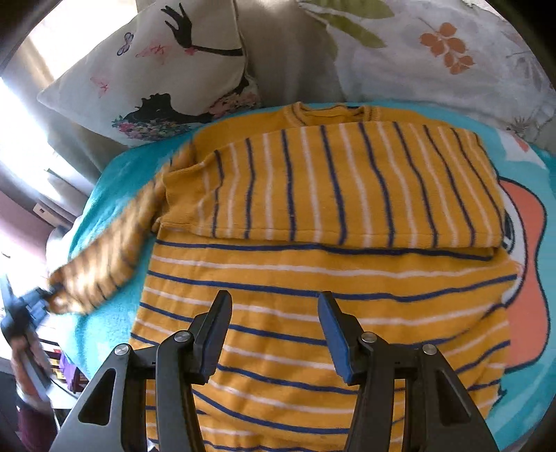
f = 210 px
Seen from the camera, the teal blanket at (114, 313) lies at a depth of 233 mm.
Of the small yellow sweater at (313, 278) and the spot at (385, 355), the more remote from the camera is the small yellow sweater at (313, 278).
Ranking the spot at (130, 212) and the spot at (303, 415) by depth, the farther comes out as the spot at (130, 212).
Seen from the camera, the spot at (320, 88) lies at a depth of 296 mm.
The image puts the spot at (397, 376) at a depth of 60 mm.
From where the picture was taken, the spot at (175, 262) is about 224 mm away.
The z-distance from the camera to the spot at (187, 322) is 191 mm.
